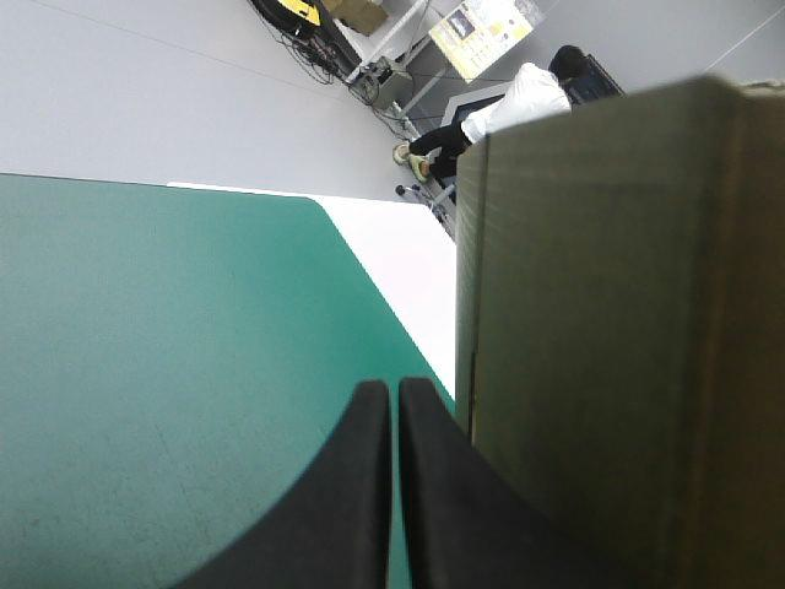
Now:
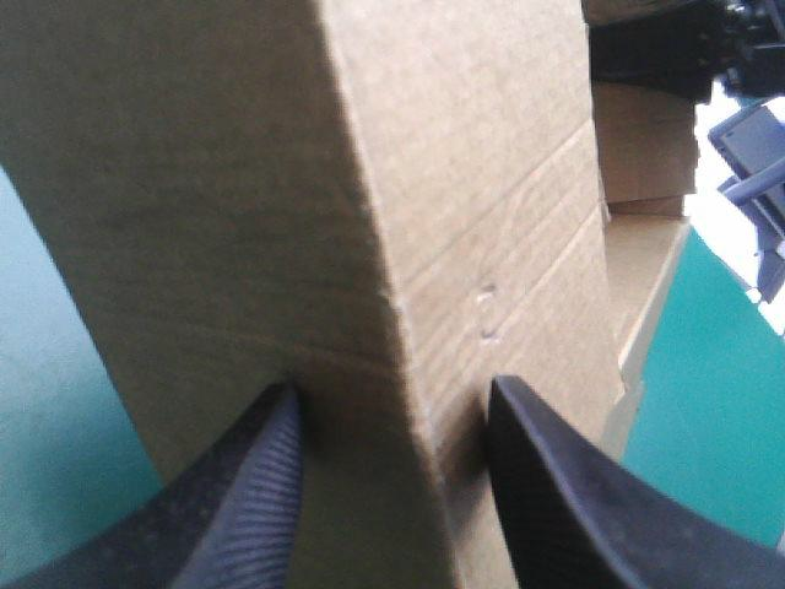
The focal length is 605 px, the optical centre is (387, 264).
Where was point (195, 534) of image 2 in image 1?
on the gripper
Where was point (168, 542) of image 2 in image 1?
on the gripper
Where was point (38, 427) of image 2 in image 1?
out of view
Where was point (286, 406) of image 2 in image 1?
on the gripper
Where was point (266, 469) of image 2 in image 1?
on the gripper
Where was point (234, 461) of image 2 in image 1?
on the gripper
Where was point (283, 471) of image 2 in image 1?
on the gripper
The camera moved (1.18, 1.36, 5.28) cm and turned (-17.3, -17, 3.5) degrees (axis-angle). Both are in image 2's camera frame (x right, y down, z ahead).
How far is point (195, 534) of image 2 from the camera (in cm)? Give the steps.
Match in image 1: it moves with the camera, so can't triangulate
Depth: about 6.9 cm
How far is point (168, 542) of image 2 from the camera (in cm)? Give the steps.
Match in image 1: it moves with the camera, so can't triangulate
Depth: about 6.7 cm
